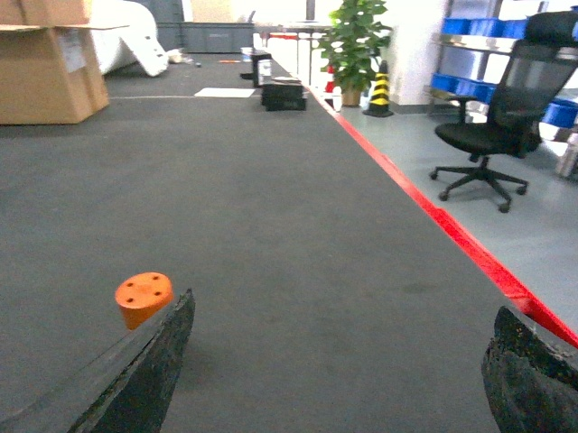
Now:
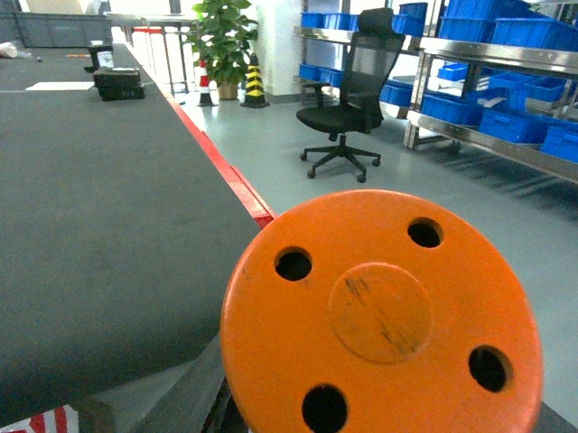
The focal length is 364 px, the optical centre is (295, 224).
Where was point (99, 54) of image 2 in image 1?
[260, 62]
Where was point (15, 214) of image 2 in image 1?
[221, 247]
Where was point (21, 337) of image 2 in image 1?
out of view
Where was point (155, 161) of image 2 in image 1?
[346, 192]
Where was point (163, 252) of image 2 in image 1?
[409, 336]
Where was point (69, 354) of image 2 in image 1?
out of view
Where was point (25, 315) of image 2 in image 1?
[271, 413]
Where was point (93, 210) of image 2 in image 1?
[301, 254]
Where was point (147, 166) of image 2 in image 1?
[339, 197]
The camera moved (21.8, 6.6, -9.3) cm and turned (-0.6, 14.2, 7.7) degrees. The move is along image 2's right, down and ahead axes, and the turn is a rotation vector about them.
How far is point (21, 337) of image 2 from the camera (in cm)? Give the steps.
Same point in image 1: out of view, so can't triangulate
Depth ≈ 36.8 cm
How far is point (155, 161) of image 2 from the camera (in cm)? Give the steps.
Same point in image 1: (346, 192)
Lens distortion: small
Corrected for the turn = (346, 192) rotated by (0.6, -14.2, -7.7) degrees = (251, 188)
Shift in x = 251 - 155 = 96 px
Pixels from centre = 251 - 295 = -44 px
Depth = (focal length × move right - pixels from centre × move ahead) / shift = (364 × 21.8 - (-44) × (-9.3)) / 96 = (7935.2 - 409.2) / 96 = 7526 / 96 = 78.4 cm
